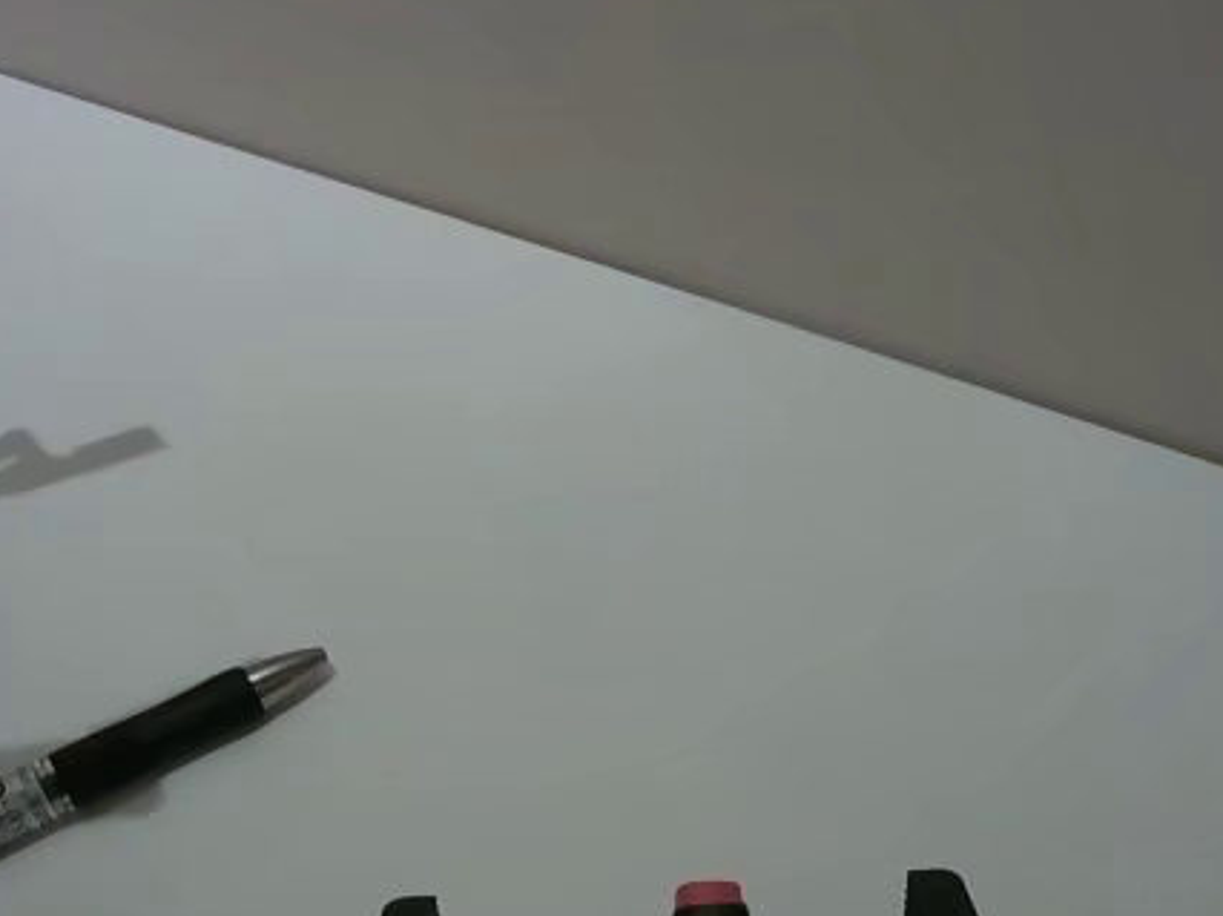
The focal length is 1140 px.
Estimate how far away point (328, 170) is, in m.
0.39
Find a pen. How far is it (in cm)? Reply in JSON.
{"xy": [18, 805], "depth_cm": 20.8}
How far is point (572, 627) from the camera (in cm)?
25.8
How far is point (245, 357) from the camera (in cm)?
31.1
